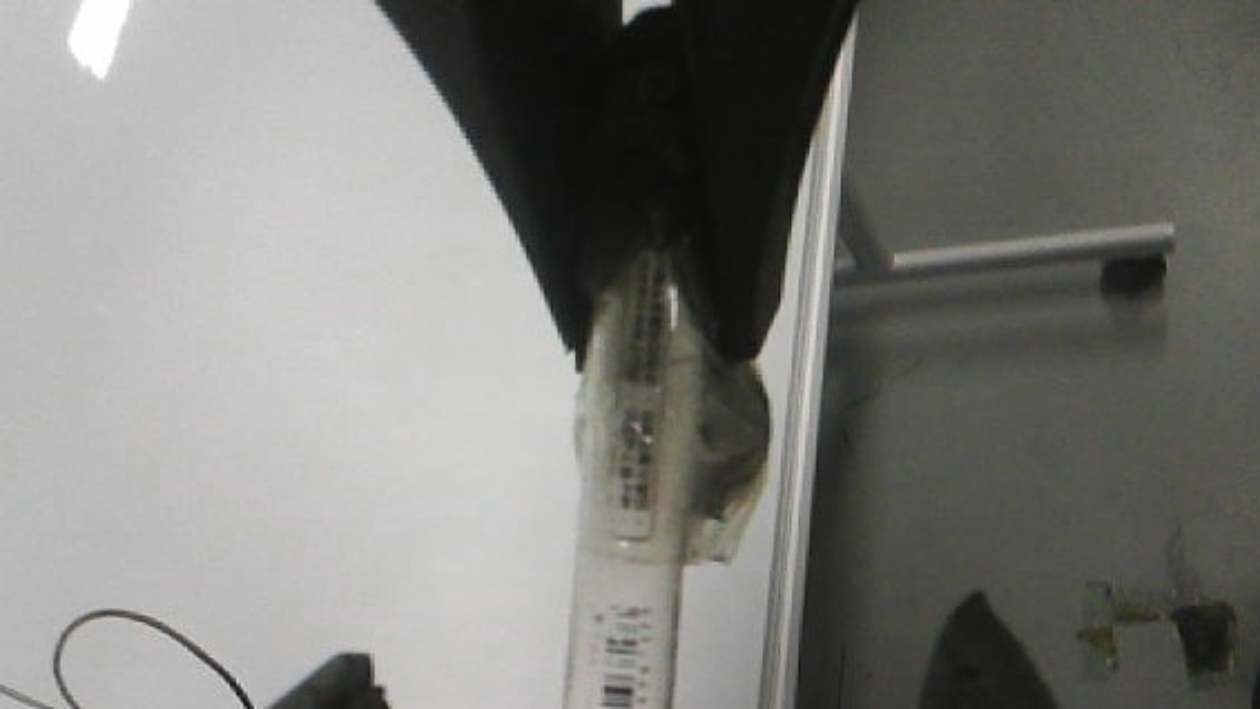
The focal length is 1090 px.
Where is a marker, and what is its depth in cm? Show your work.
Pixel: (643, 380)
Edge pixels: (569, 640), (673, 647)
Size in pixels = √((673 − 569)² + (647 − 640)²) = 104 px
Real size ≈ 1.3 cm
Distance = focal length × real size ÷ size in pixels = 1090 × 1.3 ÷ 104 = 13.6 cm
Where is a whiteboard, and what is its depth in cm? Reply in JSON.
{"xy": [262, 380], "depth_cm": 36.9}
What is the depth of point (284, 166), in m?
0.39
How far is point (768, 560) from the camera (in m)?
0.47
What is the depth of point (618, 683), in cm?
13.1
